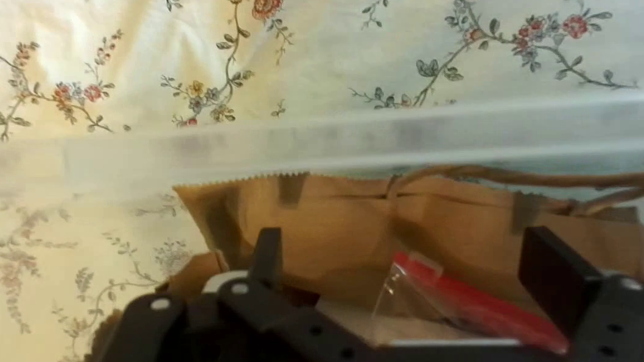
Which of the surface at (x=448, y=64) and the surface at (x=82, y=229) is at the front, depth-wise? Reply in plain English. Between the surface at (x=448, y=64) and the surface at (x=82, y=229), the one more in the foreground is the surface at (x=448, y=64).
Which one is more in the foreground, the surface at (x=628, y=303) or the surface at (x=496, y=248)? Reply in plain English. Looking at the surface at (x=628, y=303) and the surface at (x=496, y=248), the camera sits closer to the surface at (x=628, y=303).
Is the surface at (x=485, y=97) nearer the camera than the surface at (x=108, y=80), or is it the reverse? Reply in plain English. Comparing how far the surface at (x=485, y=97) and the surface at (x=108, y=80) are from the camera, the nearer is the surface at (x=485, y=97).
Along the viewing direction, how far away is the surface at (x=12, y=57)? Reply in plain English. The camera depth at the surface at (x=12, y=57) is 0.363 m.
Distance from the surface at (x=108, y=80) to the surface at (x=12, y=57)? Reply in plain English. The vector from the surface at (x=12, y=57) to the surface at (x=108, y=80) has a length of 0.083 m.
